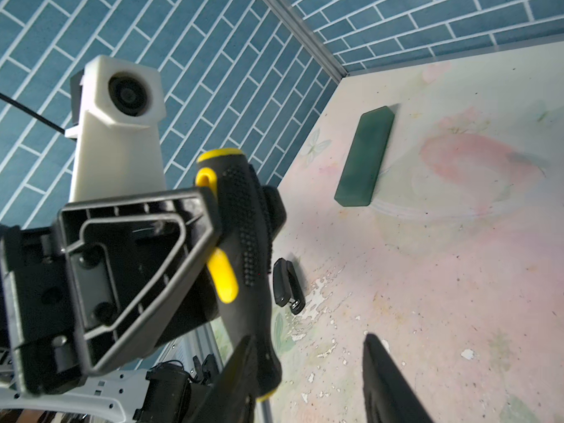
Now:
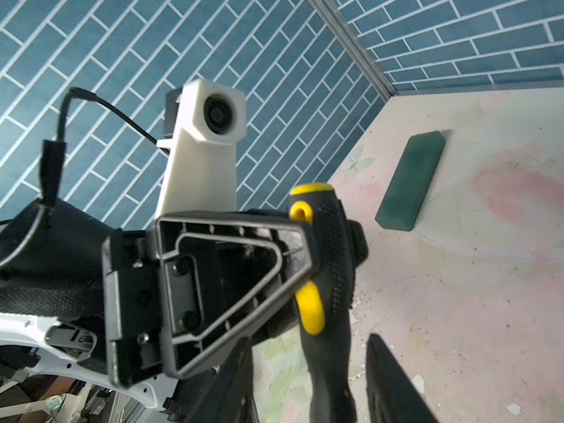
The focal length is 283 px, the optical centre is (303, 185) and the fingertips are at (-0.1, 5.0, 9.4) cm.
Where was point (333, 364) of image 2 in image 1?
[252, 329]
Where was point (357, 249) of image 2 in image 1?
[273, 212]
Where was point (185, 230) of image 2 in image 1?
[89, 217]
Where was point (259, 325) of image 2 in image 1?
[175, 303]
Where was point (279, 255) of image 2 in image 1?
[182, 225]
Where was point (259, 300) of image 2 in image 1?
[170, 276]
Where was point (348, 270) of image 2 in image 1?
[261, 234]
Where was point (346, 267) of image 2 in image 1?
[258, 231]
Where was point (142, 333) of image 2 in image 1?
[57, 336]
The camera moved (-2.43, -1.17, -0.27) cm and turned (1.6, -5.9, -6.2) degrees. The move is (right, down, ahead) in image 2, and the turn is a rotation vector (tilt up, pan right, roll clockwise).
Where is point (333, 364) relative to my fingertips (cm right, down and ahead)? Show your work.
Match in image 1: (252, 329)
Lens distortion: small
Without the rotation = (252, 329) rotated by (-1.6, 5.9, 6.2) degrees = (266, 332)
Shift in x = 266 − 333 = -67 px
Pixels from centre = 266 − 303 = -37 px
Depth = (focal length × move right − pixels from centre × move ahead) / shift = (283 × (-2.43) − (-37) × (-0.27)) / (-67) = (-687.69 − 9.99) / (-67) = -697.68 / (-67) = 10.4 cm
Right of the camera ≈ 1.1 cm
Down from the camera ≈ 6.2 cm
From the fingertips = (right, down, depth) − fingertips = (1.1, 6.2, 10.4) − (-0.1, 5.0, 9.4) = (1.2, 1.2, 1.0) cm
Between the fingers? maybe
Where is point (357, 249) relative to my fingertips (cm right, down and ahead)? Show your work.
Match in image 1: (273, 212)
Lens distortion: small
Without the rotation = (273, 212) rotated by (-1.6, 5.9, 6.2) degrees = (299, 218)
Shift in x = 299 − 357 = -58 px
Pixels from centre = 299 − 303 = -4 px
Depth = (focal length × move right − pixels from centre × move ahead) / shift = (283 × (-2.43) − (-4) × (-0.27)) / (-58) = (-687.69 − 1.08) / (-58) = -688.77 / (-58) = 11.9 cm
Right of the camera ≈ 2.3 cm
Down from the camera ≈ 2.5 cm
From the fingertips = (right, down, depth) − fingertips = (2.3, 2.5, 11.9) − (-0.1, 5.0, 9.4) = (2.4, -2.5, 2.5) cm
Between the fingers? no
